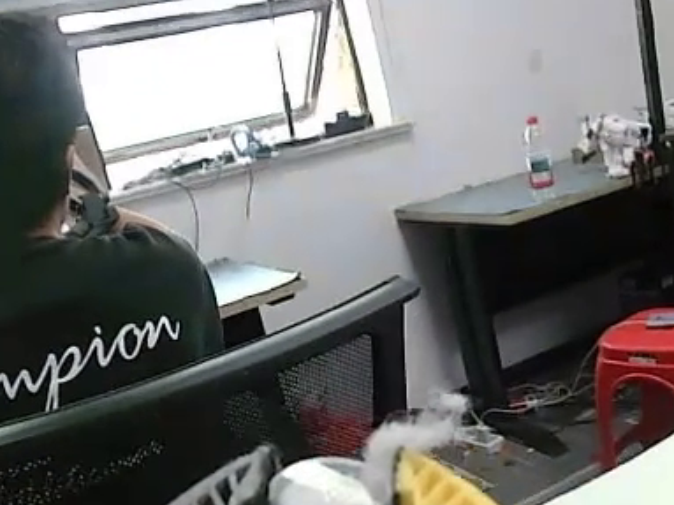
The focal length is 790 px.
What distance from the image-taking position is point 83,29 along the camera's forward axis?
217.7cm

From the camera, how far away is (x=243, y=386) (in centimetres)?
54.8

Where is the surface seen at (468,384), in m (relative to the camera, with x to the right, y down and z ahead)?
(0.436, 0.435, 2.586)

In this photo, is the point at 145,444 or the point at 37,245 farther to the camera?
the point at 37,245

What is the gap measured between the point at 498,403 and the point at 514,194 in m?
0.677

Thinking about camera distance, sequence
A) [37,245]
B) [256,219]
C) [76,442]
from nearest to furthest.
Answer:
[76,442], [37,245], [256,219]

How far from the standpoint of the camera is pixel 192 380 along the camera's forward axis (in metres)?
0.526

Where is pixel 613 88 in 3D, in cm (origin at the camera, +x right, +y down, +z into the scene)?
(95.1, -56.1, 276.5)

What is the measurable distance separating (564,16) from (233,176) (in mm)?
1254

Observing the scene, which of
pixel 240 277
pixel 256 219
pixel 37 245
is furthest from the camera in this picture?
pixel 256 219

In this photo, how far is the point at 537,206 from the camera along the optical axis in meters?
2.054

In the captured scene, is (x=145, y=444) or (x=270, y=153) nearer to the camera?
(x=145, y=444)

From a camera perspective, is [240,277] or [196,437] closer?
[196,437]

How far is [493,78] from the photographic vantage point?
2621mm

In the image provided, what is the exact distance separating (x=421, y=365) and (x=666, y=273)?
0.813 meters

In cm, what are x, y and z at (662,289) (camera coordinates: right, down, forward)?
(95.2, 10.8, 230.2)

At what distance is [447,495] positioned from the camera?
4.46 inches

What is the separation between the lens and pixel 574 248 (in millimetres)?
2539

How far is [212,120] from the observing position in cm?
239.5

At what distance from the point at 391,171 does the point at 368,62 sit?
13.32 inches

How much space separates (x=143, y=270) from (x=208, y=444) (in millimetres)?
349

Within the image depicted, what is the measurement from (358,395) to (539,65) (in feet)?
7.460

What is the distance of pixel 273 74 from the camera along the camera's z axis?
2.447 meters
